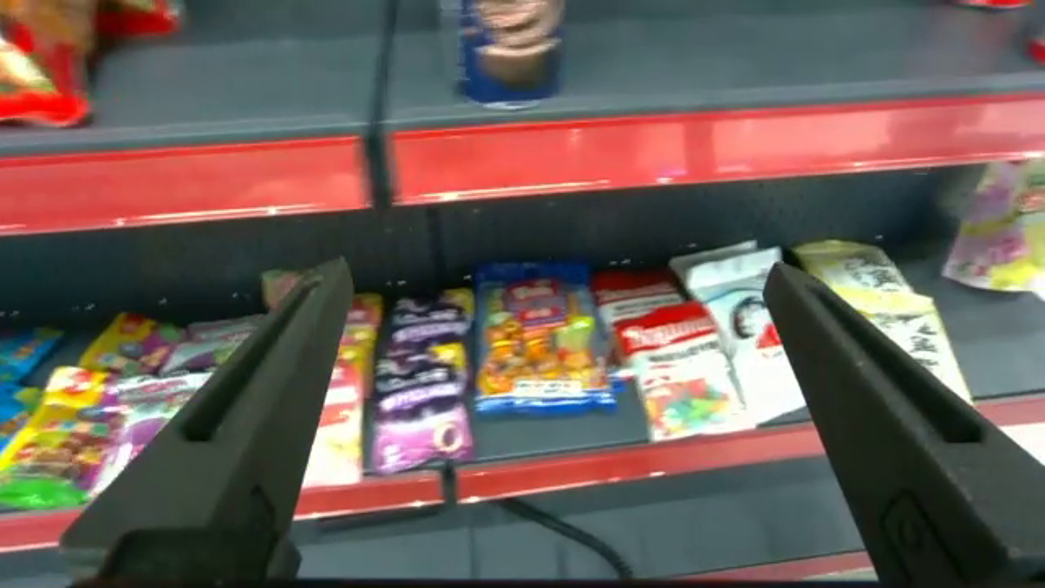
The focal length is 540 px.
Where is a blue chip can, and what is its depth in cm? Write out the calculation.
Pixel: (502, 33)
Edge pixels: (456, 54), (560, 54)
Span in the image = 560 - 456 = 104 px
True span: about 5.8 cm
Distance = focal length * true span / span in the image = 540 * 5.8 / 104 = 30.1 cm
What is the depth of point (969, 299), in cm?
78.7
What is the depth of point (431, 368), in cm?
67.4
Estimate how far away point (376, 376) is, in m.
0.68
